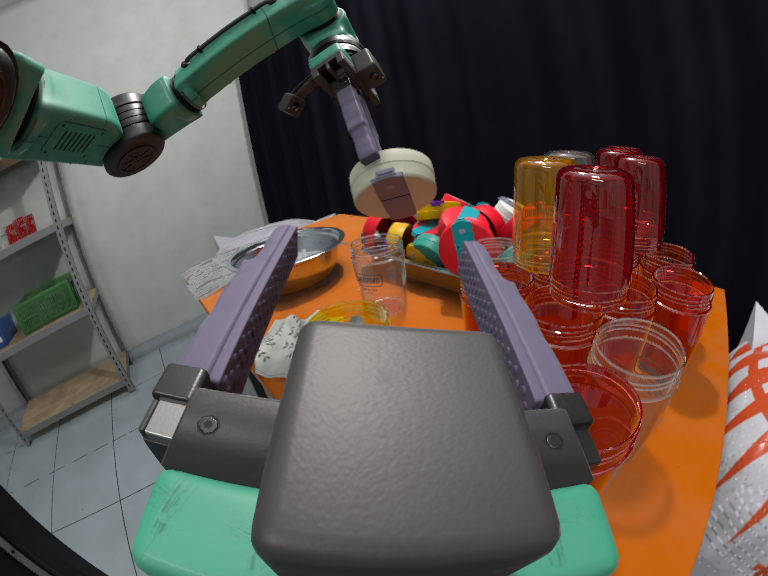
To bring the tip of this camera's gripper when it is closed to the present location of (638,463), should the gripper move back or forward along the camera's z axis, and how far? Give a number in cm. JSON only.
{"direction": "forward", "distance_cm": 4.4}

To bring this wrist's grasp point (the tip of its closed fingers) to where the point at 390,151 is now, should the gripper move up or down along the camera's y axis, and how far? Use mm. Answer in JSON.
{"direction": "up", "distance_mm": 102}

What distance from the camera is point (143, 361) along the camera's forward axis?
1830mm

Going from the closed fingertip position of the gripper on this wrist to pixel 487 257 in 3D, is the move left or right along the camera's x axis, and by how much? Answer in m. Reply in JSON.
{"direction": "right", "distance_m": 0.049}

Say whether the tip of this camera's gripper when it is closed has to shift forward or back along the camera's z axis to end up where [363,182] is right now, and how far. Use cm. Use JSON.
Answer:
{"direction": "forward", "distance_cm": 12.9}

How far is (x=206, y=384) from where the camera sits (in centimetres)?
7.4

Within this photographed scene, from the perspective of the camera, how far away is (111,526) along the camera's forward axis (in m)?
0.769

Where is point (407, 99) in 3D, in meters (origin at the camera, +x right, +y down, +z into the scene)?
(0.075, -0.600, 0.976)

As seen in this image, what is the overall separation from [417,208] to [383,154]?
0.077 metres

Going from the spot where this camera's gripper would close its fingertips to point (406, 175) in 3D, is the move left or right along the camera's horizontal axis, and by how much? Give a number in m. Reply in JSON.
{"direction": "right", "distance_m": 0.022}

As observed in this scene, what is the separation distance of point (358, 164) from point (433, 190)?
75 millimetres

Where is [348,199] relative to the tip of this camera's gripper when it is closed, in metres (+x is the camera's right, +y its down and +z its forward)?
(-0.149, -0.358, 1.258)

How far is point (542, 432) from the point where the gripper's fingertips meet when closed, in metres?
0.123

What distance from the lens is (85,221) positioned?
1.475 m

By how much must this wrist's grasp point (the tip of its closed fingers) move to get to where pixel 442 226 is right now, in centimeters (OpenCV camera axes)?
(9.4, -7.7, 36.0)

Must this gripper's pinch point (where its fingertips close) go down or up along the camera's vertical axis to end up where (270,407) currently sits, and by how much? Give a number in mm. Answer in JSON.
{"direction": "down", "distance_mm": 43}

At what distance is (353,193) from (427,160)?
0.077 metres

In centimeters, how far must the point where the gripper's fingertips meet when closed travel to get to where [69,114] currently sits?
32.8

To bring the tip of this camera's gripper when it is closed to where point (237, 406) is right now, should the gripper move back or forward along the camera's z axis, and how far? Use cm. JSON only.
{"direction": "back", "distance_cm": 10.8}

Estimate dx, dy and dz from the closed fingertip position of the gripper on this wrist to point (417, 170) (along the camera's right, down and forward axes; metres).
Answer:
(0.032, -0.084, 0.123)
